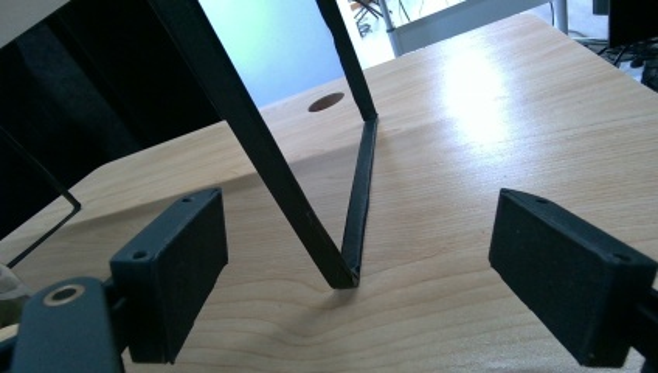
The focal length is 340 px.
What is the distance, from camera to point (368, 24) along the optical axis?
325.7 cm

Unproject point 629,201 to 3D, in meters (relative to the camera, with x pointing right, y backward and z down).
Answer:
(0.132, -0.146, 0.007)

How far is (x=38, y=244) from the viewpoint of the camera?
0.44 m

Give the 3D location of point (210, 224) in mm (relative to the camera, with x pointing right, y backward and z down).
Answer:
(-30, -86, 10)

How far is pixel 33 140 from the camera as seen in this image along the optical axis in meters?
1.24

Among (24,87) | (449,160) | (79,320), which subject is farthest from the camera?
(24,87)

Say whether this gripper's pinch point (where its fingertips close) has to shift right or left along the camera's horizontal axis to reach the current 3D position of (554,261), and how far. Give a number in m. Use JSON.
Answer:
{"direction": "right", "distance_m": 0.042}

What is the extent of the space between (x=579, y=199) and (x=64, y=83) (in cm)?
174.7

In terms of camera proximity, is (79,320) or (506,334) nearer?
(79,320)

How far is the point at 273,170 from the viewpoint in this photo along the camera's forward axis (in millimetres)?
129

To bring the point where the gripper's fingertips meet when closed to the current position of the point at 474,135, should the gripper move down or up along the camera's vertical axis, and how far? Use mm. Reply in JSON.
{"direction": "up", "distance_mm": 41}

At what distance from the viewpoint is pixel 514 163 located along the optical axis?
196 millimetres

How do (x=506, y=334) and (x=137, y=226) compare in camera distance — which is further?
(x=137, y=226)

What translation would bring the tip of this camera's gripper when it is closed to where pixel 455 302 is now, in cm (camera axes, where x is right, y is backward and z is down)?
(4.5, -2.9, 4.2)

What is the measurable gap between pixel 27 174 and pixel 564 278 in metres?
1.59

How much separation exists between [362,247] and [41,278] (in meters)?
0.35

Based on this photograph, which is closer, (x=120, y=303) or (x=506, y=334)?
(x=120, y=303)

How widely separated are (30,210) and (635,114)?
157.6cm

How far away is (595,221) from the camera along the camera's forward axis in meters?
0.14

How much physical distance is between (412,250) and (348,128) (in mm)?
187

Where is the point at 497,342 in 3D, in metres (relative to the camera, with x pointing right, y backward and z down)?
(0.062, -0.122, 0.057)

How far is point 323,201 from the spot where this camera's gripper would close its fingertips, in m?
0.14

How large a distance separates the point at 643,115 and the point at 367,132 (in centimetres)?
18.1

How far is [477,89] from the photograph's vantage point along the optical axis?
0.29 m

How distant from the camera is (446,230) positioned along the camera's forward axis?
175mm

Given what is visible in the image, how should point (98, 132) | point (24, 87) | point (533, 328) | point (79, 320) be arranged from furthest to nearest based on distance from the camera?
point (98, 132) → point (24, 87) → point (533, 328) → point (79, 320)

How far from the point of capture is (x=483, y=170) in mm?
203
